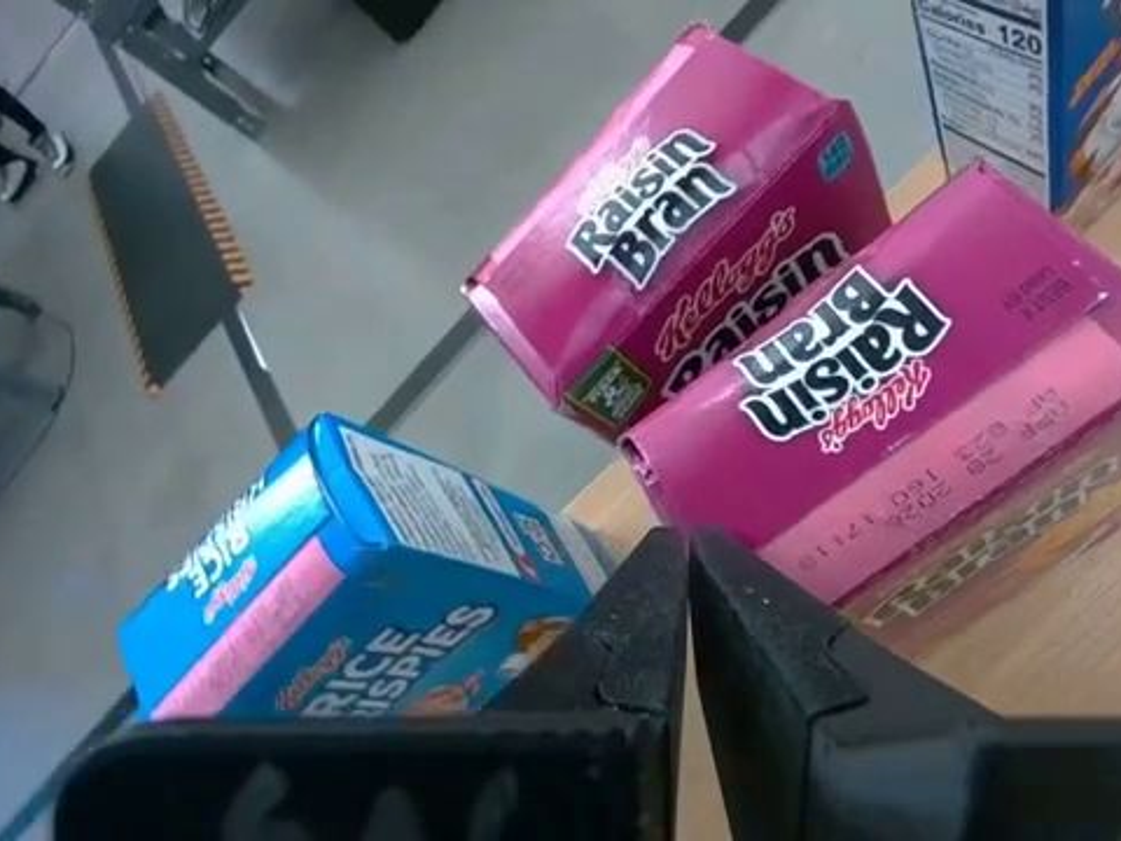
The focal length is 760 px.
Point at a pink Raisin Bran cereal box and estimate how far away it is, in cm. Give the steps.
Pixel: (718, 199)
Endpoints: (533, 381), (820, 94)
Span in pixels = sqrt((820 - 533)^2 + (381 - 94)^2) = 406 px
True span ≈ 6.9 cm
Depth = focal length * true span / span in pixels = 760 * 6.9 / 406 = 12.9 cm
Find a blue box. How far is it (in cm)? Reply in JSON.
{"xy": [1075, 82], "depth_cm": 16.3}
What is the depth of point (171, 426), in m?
2.228
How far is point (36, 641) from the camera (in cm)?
223.9
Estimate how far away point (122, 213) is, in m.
2.861
